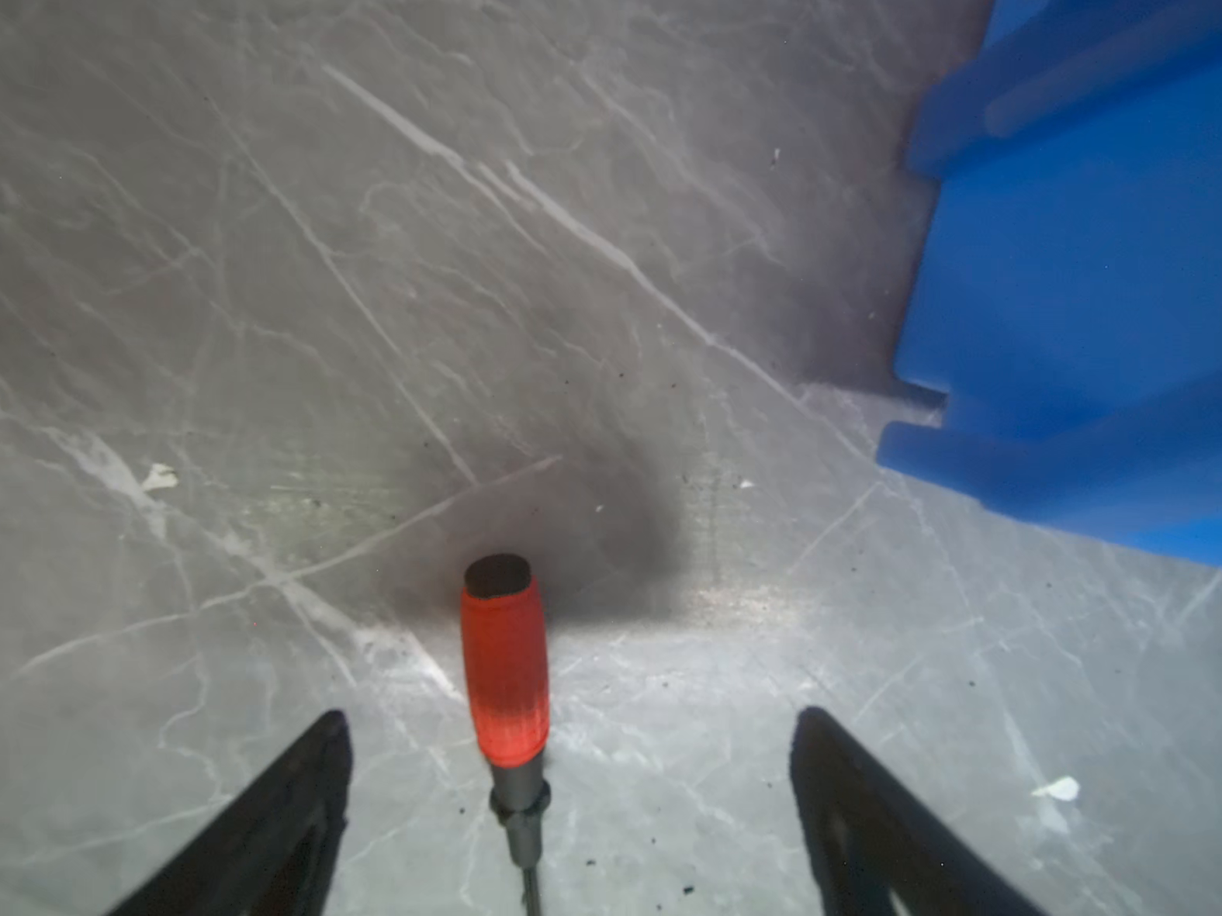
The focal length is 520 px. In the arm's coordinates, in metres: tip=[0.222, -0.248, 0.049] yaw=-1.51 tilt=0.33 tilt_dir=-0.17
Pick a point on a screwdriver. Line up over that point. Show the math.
Screwdriver: pixel (503, 627)
Where the gripper would land: (565, 634)
Gap right in the image ≈ -0.014 m
Gap up in the image ≈ 0.010 m
Image right, in the arm's axes = (cos(yaw), sin(yaw)) = (cos(-1.51), sin(-1.51)) = (0.061, -0.998)
Image up, in the arm's axes = (-sin(yaw), cos(yaw)) = (0.998, 0.061)
Move = gap right × image right + gap up × image up = -0.014 × (0.061, -0.998) + 0.010 × (0.998, 0.061) = (0.009, 0.015) m
New position = tip + move = (0.222, -0.248) + (0.009, 0.015) = (0.231, -0.233) m
Length of the move = √(0.009² + 0.015²) = 0.017 m
Lined up to begin with (within 0.02 m)? 0.017 < 0.02, so yes
